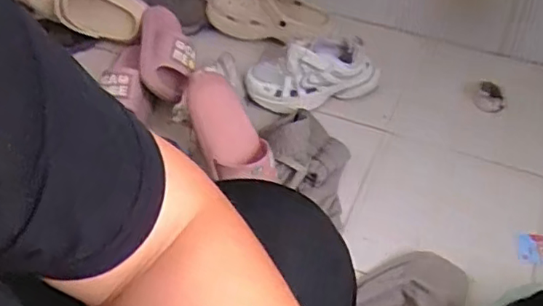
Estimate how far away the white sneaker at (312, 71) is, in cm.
111.0
